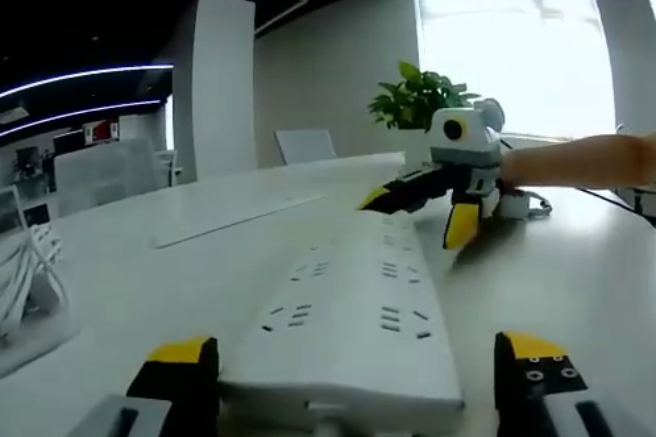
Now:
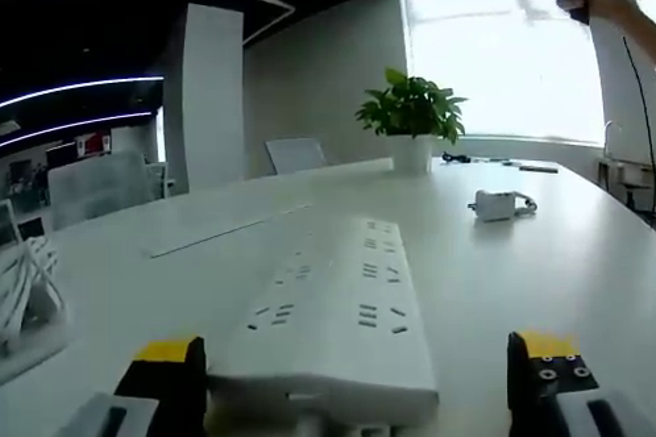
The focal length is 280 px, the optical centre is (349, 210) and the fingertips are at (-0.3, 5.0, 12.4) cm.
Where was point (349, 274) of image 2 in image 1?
[369, 273]
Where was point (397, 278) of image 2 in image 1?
[417, 278]
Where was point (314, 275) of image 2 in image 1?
[331, 273]
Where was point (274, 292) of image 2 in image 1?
[290, 291]
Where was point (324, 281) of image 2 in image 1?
[343, 280]
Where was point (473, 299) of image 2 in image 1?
[492, 302]
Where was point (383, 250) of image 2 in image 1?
[402, 248]
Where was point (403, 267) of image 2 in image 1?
[422, 267]
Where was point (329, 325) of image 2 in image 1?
[350, 328]
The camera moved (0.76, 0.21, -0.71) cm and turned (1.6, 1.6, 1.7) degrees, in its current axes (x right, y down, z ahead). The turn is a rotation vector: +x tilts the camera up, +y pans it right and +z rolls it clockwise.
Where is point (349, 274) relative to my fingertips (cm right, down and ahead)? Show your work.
In image 1: (369, 273)
Lens distortion: small
With the camera's turn undone = (369, 273) rotated by (-1.6, -1.6, -1.7) degrees = (363, 281)
Parallax in x = 363 - 349 = 14 px
Pixels from centre = 363 - 349 = 14 px
Depth = (focal length * move right - pixels from centre * move ahead) / parallax = (280 * 0.76 - 14 * (-0.71)) / 14 = (212.8 - (-9.94)) / 14 = 222.74 / 14 = 15.9 cm
Right of the camera = (x - centre x) * depth / focal length = (349 - 349) * 15.9 / 280 = 0.0 cm
Down from the camera = (y - centre y) * depth / focal length = (274 - 210) * 15.9 / 280 = 3.6 cm
From the fingertips = (right, down, depth) - fingertips = (0.0, 3.6, 15.9) - (-0.3, 5.0, 12.4) = (0.3, -1.4, 3.5) cm
Between the fingers? no
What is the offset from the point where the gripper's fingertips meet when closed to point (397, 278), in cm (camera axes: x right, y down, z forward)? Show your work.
In image 1: (417, 278)
Lens distortion: too large to triangulate
Estimated depth: about 15.3 cm
Right of the camera = (x - centre x) * depth / focal length = (397 - 349) * 15.3 / 280 = 2.6 cm
Down from the camera = (y - centre y) * depth / focal length = (278 - 210) * 15.3 / 280 = 3.7 cm
From the fingertips = (right, down, depth) - fingertips = (2.6, 3.7, 15.3) - (-0.3, 5.0, 12.4) = (2.9, -1.3, 2.9) cm
Between the fingers? no
